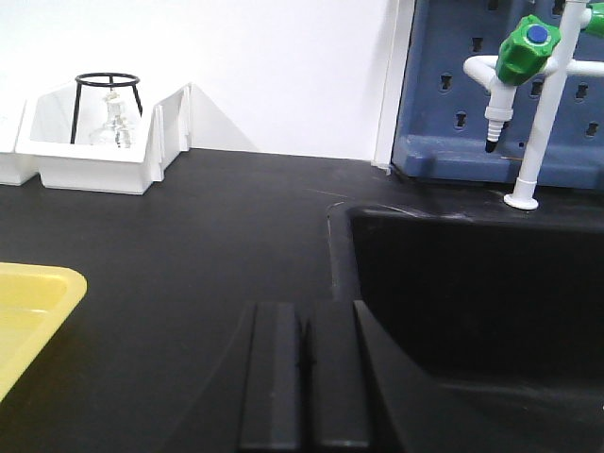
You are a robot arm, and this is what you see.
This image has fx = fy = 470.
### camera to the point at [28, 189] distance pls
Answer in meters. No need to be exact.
The camera is 0.60m from the point at [28, 189].

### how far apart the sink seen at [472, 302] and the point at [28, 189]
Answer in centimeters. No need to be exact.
That's roughly 60cm.

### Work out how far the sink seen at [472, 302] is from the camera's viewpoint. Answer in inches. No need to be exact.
Its depth is about 25in.

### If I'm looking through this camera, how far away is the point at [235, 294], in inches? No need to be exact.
Somewhere near 17in.

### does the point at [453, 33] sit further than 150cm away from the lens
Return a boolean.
False

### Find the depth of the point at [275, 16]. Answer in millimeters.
It's about 709mm away.

